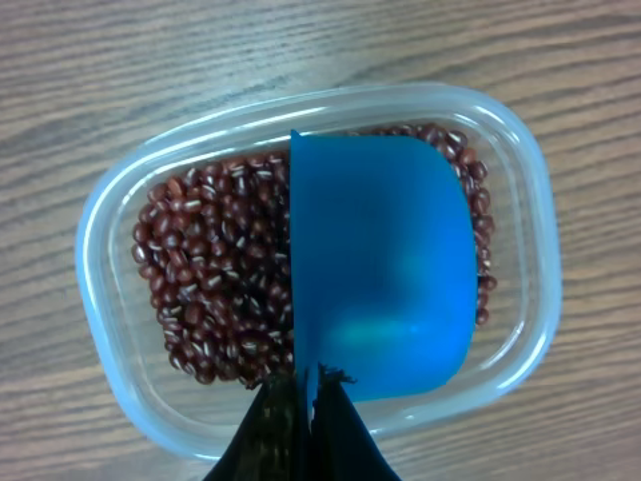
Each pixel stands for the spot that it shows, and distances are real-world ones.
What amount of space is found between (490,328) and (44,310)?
0.226m

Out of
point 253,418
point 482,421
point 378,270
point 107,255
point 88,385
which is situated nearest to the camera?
point 253,418

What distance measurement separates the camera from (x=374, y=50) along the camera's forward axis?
202 millimetres

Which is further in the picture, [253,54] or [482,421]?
[482,421]

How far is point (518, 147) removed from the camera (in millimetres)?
144

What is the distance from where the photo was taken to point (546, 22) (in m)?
0.208

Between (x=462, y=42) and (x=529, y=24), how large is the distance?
34 millimetres

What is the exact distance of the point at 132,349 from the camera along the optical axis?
0.148 m

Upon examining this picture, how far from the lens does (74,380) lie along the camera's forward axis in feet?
0.706

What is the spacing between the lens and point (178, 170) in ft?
0.486

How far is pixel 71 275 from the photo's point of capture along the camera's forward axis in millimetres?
207

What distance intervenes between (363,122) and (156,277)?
0.308ft

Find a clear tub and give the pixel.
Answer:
(104, 241)

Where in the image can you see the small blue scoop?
[385, 267]

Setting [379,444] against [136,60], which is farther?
[379,444]

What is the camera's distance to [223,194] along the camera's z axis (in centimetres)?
15.6

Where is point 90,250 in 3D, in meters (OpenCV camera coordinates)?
(-0.072, 0.003, 0.135)

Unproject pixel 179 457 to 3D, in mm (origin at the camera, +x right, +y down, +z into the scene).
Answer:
(-74, 115, 227)

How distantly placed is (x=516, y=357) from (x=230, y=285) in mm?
107
